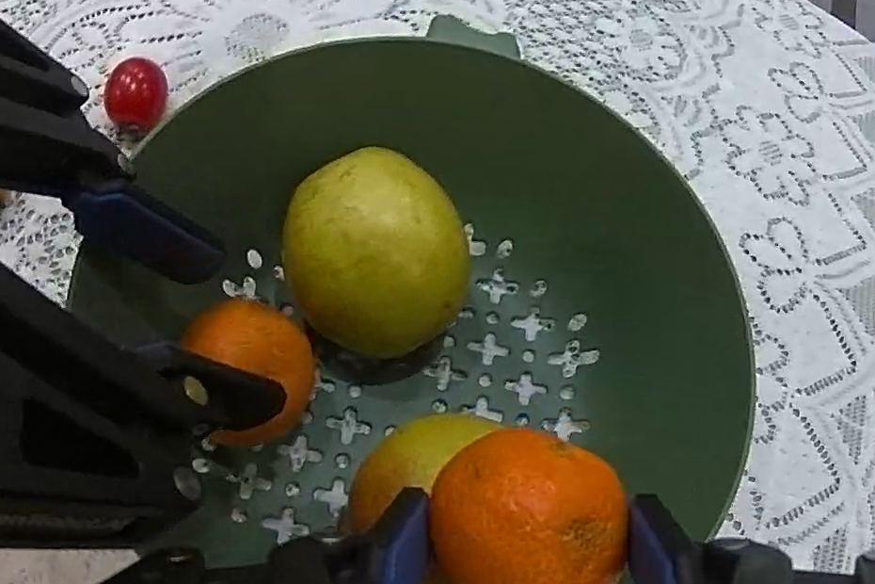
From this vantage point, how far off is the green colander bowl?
268 millimetres
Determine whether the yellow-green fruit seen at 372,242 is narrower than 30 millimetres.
No
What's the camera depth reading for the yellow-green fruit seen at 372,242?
214 millimetres
